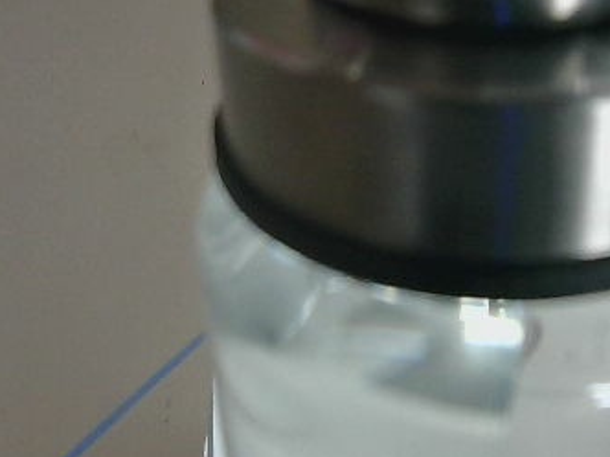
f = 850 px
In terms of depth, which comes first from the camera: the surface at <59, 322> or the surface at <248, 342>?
surface at <248, 342>

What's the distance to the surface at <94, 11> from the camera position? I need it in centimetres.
42.9

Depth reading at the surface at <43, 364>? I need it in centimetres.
48.1

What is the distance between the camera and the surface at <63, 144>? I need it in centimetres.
43.7

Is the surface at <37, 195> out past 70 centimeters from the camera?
no

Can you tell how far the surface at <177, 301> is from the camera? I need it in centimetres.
62.6

